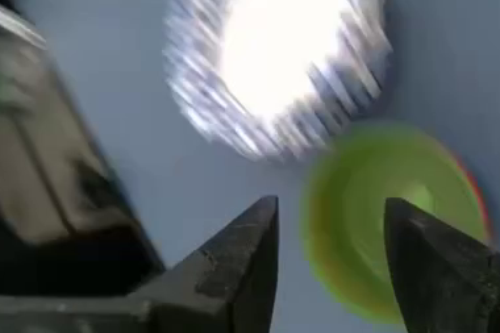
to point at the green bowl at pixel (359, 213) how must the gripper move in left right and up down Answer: 0.038 metres to the right; 0.097 metres down
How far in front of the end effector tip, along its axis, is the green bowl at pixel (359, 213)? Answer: approx. 0.166 metres
